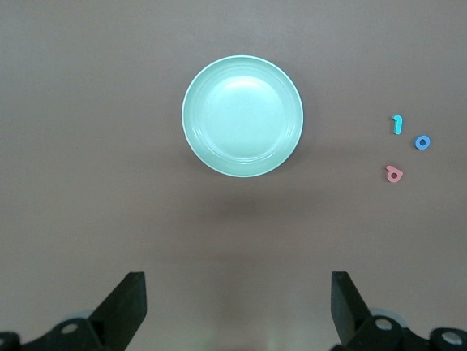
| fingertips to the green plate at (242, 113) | 392 mm |
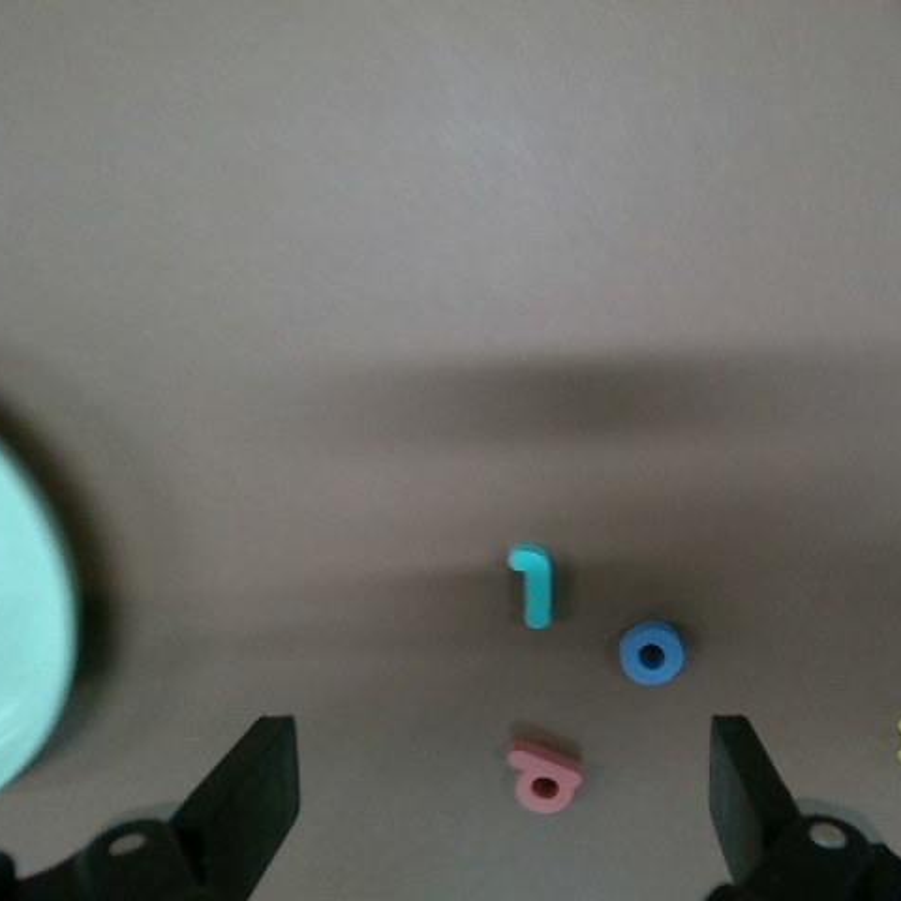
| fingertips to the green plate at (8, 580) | 229 mm |
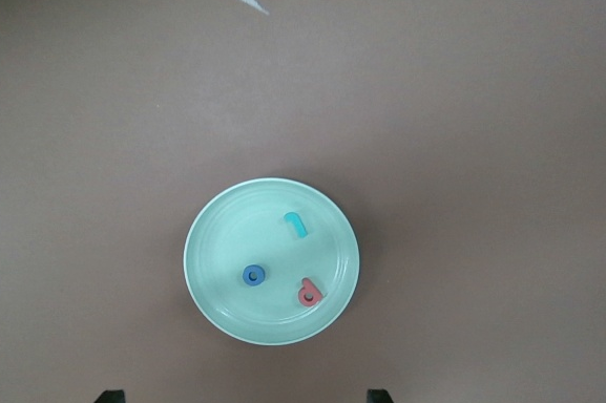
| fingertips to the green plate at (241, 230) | 316 mm |
